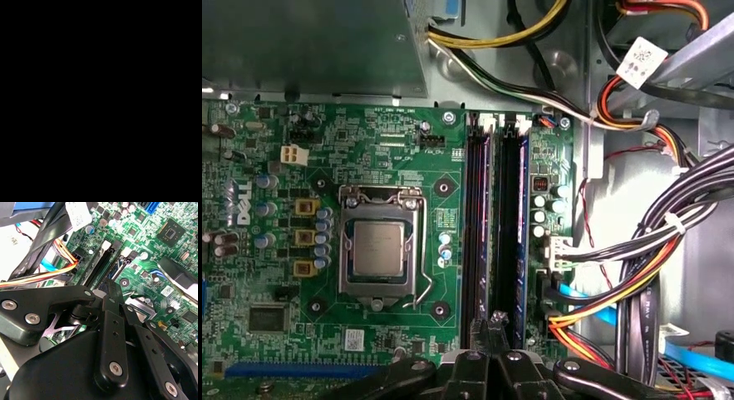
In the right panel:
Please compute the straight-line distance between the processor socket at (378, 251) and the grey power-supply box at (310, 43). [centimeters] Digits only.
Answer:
11.3
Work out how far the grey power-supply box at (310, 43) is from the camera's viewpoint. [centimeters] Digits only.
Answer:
14.5
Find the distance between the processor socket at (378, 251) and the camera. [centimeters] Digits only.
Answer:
19.6
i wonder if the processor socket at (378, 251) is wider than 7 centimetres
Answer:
no
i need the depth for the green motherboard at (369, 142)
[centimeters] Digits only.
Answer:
20.3
